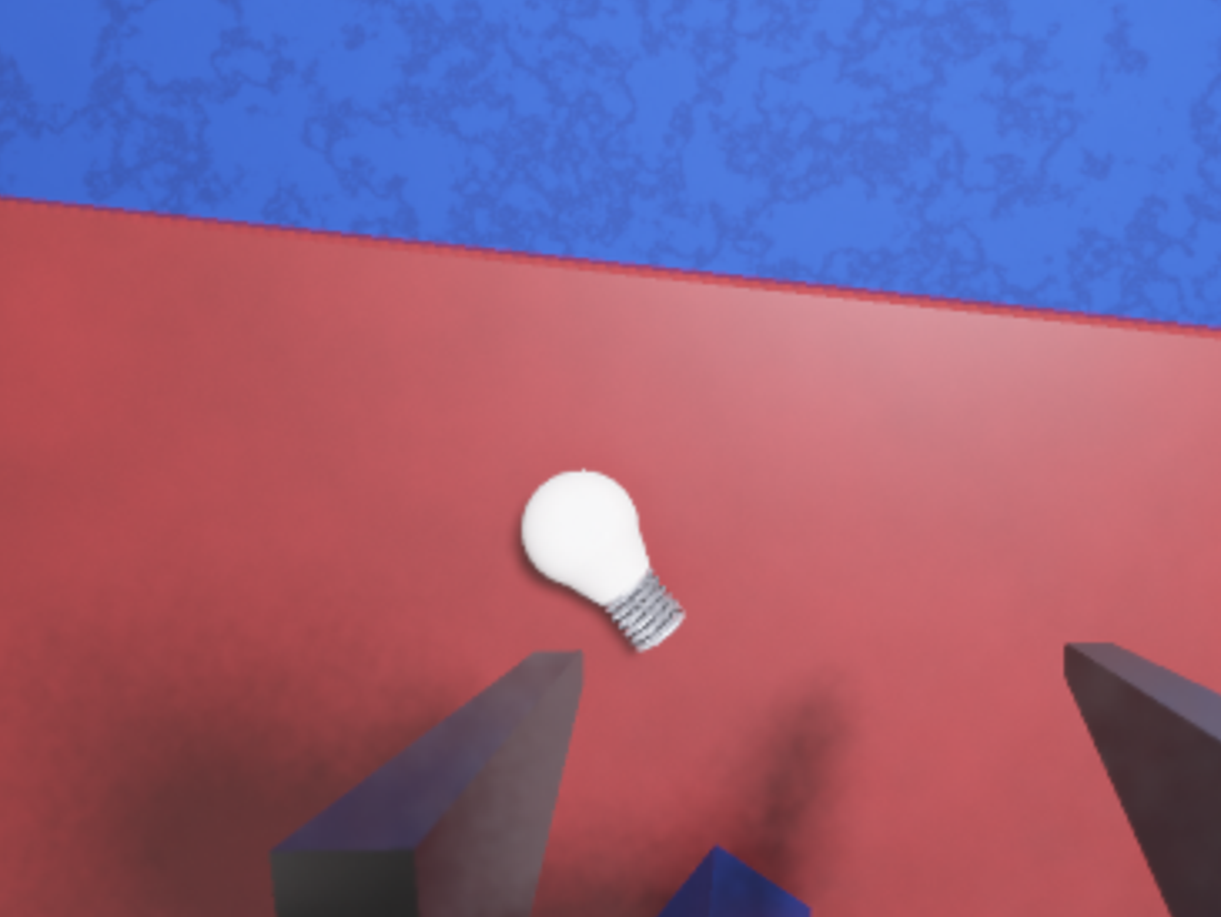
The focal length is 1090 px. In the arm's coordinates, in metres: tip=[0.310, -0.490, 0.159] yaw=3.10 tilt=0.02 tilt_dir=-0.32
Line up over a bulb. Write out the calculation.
Bulb: pixel (600, 553)
Where the gripper would land: (798, 452)
Offset right in the picture: about -0.051 m
Offset up in the picture: about -0.020 m
Picture right, in the arm's axes = (cos(yaw), sin(yaw)) = (cos(3.10), sin(3.10)) = (-0.999, 0.042)
Picture up, in the arm's axes = (-sin(yaw), cos(yaw)) = (-0.042, -0.999)
Move = offset right * picture right + offset up * picture up = -0.051 * (-0.999, 0.042) + (-0.020) * (-0.042, -0.999) = (0.052, 0.018) m
Target = tip + move = (0.310, -0.490) + (0.052, 0.018) = (0.362, -0.472) m
Distance to move = sqrt(0.052^2 + 0.018^2) = 0.055 m
Lined up already (within 0.02 m)? 0.055 >= 0.02, so no
